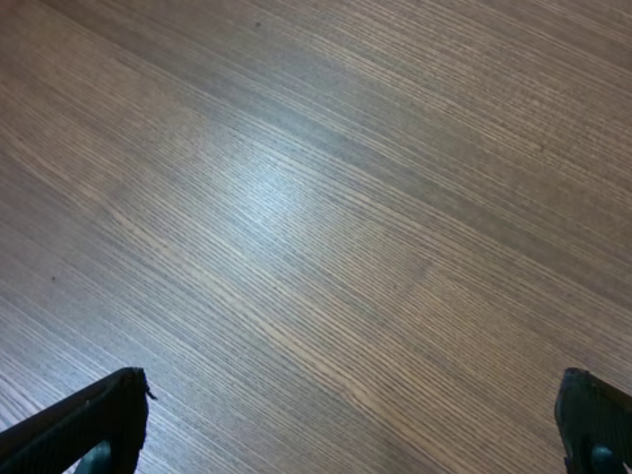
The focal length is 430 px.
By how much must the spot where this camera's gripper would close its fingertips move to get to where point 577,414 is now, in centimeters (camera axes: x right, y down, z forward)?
(4.5, 0.2, -1.3)

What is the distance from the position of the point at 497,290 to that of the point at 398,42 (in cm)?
18.2

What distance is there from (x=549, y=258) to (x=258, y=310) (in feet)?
0.618

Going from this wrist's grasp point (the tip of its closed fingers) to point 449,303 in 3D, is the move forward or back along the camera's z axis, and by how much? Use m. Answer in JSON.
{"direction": "forward", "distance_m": 0.168}

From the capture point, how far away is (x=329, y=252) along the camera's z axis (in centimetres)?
28.0

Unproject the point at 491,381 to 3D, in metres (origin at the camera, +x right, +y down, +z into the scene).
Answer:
(0.107, 0.088, 0.251)

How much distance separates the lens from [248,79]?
30.9cm

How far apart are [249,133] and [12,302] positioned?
7.93 inches

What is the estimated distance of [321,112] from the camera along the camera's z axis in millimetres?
296

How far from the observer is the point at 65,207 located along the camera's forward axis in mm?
318

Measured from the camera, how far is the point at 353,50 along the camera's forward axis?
299 mm

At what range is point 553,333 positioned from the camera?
24.9cm

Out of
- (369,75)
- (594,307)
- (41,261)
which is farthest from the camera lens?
(41,261)

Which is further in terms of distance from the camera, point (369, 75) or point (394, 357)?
point (369, 75)

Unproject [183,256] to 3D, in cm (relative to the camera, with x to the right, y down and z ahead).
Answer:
(-8.8, 1.3, 29.7)

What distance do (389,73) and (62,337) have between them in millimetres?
286

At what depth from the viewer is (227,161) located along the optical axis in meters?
0.302

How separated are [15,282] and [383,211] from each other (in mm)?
261

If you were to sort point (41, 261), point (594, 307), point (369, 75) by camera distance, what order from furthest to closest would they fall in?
point (41, 261)
point (369, 75)
point (594, 307)

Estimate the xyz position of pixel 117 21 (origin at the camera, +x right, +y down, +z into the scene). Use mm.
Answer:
(-148, -162, 334)

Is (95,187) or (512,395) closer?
(512,395)

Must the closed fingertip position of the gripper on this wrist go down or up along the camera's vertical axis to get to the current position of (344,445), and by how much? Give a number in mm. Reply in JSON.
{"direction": "down", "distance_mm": 94}

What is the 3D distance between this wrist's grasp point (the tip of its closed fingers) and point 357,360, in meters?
0.179

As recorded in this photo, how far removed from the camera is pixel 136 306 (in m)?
0.298

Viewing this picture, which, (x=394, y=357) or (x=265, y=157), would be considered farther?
(x=265, y=157)

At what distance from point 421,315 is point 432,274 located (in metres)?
0.027

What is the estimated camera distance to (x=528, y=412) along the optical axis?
245 mm
